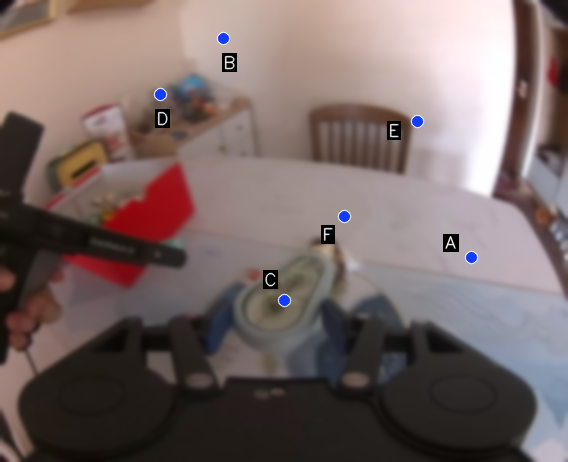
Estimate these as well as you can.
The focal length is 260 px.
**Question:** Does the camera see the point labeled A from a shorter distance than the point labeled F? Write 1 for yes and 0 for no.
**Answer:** 1

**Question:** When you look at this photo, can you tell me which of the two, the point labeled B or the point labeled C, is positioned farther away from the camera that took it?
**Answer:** point labeled B

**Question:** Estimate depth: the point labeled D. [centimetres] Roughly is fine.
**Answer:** 93

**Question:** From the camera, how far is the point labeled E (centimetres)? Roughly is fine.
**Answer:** 98

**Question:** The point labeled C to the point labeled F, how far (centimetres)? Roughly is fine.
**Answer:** 33

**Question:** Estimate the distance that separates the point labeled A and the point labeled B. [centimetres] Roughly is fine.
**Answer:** 134

